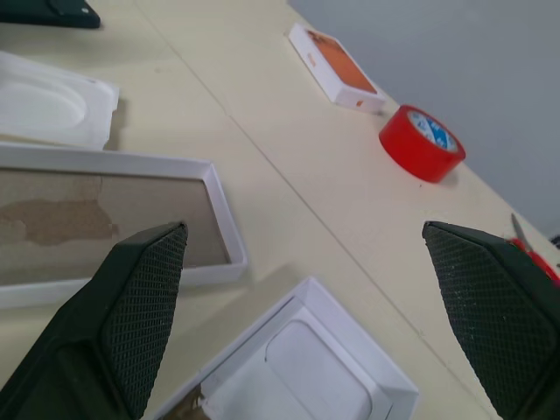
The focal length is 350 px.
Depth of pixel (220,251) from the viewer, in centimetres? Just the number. 23.8
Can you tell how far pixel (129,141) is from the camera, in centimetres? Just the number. 27.7
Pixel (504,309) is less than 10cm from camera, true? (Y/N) Y
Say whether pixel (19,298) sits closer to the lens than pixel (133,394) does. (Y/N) N
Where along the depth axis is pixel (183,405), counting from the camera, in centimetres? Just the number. 16.6
